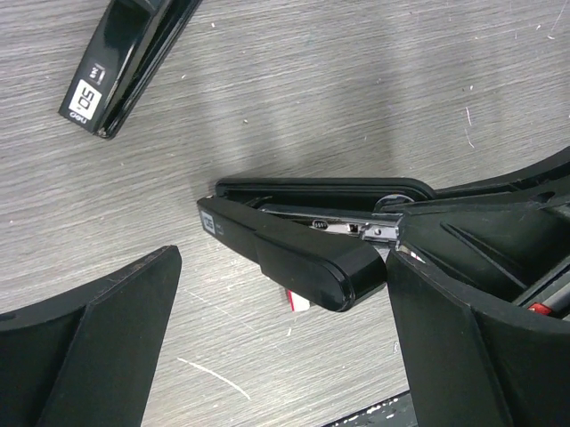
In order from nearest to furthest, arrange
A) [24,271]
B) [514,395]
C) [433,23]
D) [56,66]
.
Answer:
[514,395] → [56,66] → [24,271] → [433,23]

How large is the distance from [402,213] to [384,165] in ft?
0.412

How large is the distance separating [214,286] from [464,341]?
0.760 feet

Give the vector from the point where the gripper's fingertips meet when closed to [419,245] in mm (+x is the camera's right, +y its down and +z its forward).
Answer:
(77, 1, 45)

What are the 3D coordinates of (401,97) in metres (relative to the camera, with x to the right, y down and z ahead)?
(0.099, -0.100, 0.297)

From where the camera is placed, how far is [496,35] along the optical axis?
30.9cm

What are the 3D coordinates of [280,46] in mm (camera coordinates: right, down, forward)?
(-3, -127, 263)

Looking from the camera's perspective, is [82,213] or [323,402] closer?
[82,213]

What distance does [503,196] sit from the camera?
171mm

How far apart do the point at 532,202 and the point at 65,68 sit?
28.4 centimetres

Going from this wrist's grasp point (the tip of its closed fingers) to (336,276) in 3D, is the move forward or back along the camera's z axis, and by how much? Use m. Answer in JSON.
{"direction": "back", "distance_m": 0.019}

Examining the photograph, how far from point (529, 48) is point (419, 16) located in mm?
121

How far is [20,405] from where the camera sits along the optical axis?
0.064m

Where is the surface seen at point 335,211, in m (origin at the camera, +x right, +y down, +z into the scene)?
(0.030, -0.002, 0.207)

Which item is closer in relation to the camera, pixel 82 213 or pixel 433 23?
pixel 82 213

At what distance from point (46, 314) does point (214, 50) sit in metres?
0.226

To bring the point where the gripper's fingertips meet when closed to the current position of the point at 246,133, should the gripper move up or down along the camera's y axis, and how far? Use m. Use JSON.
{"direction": "up", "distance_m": 0.079}

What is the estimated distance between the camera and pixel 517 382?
0.213ft

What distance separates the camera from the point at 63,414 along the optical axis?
7.6 centimetres

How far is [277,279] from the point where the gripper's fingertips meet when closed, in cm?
2.5

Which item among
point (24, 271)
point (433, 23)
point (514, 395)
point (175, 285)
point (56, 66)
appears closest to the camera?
point (514, 395)

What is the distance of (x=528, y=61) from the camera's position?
0.323m

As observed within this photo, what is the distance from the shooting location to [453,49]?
0.986ft

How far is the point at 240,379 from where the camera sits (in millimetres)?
312

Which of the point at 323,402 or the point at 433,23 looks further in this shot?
the point at 323,402

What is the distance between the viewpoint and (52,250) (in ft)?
0.824

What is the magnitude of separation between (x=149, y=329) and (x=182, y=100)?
18.5cm
